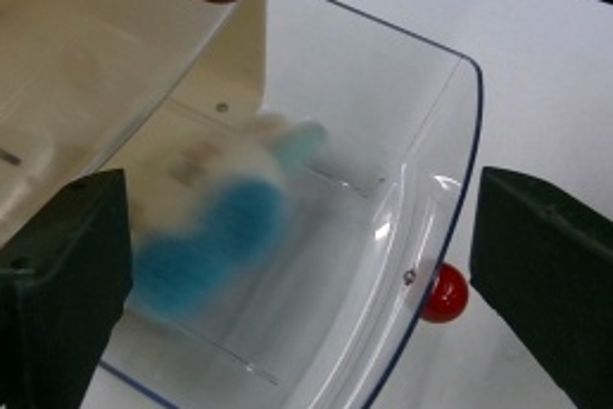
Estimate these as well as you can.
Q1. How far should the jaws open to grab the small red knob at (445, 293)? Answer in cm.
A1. 1.1 cm

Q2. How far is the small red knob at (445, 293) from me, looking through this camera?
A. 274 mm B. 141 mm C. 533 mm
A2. B.

